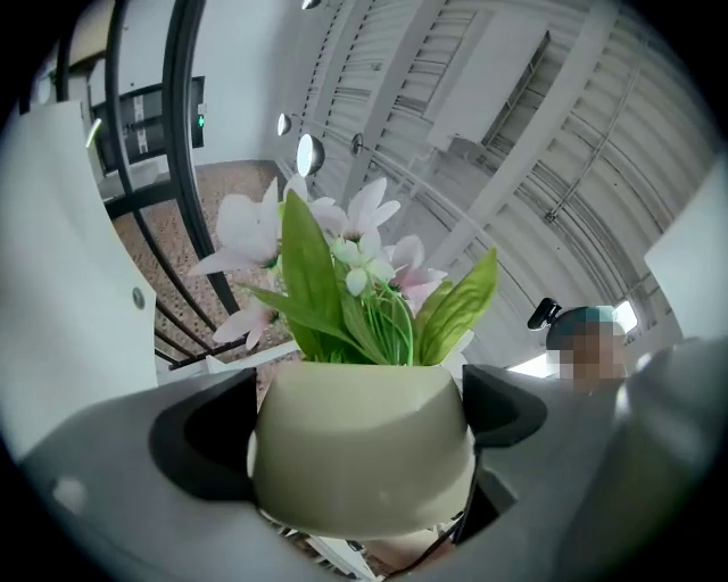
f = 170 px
Looking through the camera, the spot at (237, 291) is about 177 cm away.
In this image, the depth of the spot at (262, 190) is roughly 320 cm.
The z-distance from the camera to the spot at (429, 219) is 190 cm.
In the depth comparison of the spot at (332, 132) and the spot at (354, 143), the closer one is the spot at (354, 143).
For the spot at (518, 229) versus the spot at (305, 169), closer to the camera is the spot at (518, 229).
